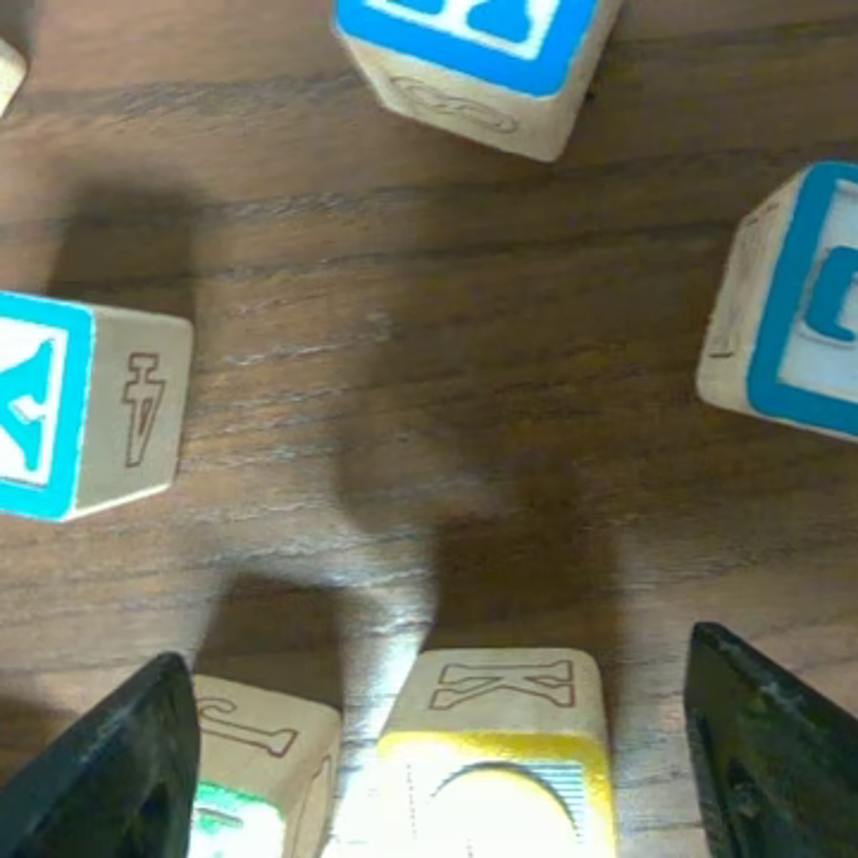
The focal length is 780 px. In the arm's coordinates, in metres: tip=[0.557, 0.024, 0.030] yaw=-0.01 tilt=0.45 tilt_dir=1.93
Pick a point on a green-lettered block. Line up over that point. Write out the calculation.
Green-lettered block: pixel (246, 775)
Spot straight below the gripper: (444, 649)
Offset right in the image ≈ -0.026 m
Offset up in the image ≈ -0.016 m
Image right, in the arm's axes = (cos(yaw), sin(yaw)) = (cos(-0.01), sin(-0.01)) = (1.000, -0.010)
Image up, in the arm's axes = (-sin(yaw), cos(yaw)) = (0.010, 1.000)
Move = offset right × image right + offset up × image up = -0.026 × (1.000, -0.010) + (-0.016) × (0.010, 1.000) = (-0.026, -0.016) m
Target = tip + move = (0.557, 0.024) + (-0.026, -0.016) = (0.531, 0.008) m
Distance to move = √((-0.026)² + (-0.016)²) = 0.031 m
Lined up before the move (within 0.02 m)? 0.031 ≥ 0.02, so no
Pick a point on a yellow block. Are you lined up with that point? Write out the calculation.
Yellow block: pixel (482, 763)
Spot straight below the gripper: (444, 649)
Offset right in the image ≈ 0.008 m
Offset up in the image ≈ -0.010 m
Image right, in the arm's axes = (cos(yaw), sin(yaw)) = (cos(-0.01), sin(-0.01)) = (1.000, -0.010)
Image up, in the arm's axes = (-sin(yaw), cos(yaw)) = (0.010, 1.000)
Move = offset right × image right + offset up × image up = 0.008 × (1.000, -0.010) + (-0.010) × (0.010, 1.000) = (0.008, -0.010) m
Target = tip + move = (0.557, 0.024) + (0.008, -0.010) = (0.565, 0.014) m
Distance to move = √(0.008² + (-0.010)²) = 0.013 m
Lined up (within 0.02 m)? 0.013 < 0.02, so yes
